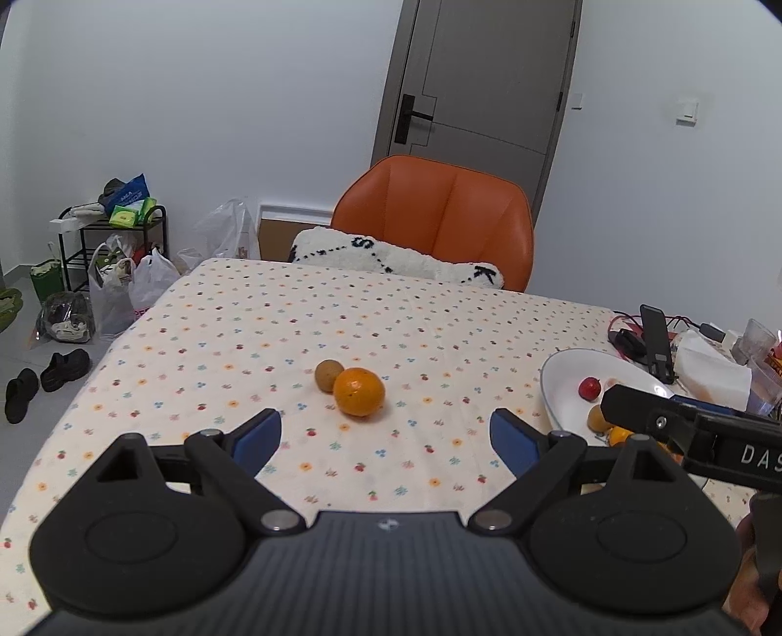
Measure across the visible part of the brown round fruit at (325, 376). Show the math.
Actual size ≈ 2.7 cm
Edge pixels: (319, 388), (334, 360)
Apparent size = √((334 - 319)² + (388 - 360)²) = 32 px
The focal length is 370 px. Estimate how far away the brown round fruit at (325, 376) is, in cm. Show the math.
Distance from the camera = focal length × actual size / apparent size = 370 × 2.7 / 32 = 31.2 cm
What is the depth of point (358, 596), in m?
0.042
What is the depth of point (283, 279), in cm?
46.8
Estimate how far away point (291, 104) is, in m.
1.377
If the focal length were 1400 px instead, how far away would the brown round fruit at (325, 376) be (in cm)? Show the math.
Distance from the camera = focal length × actual size / apparent size = 1400 × 2.7 / 32 = 118.1 cm
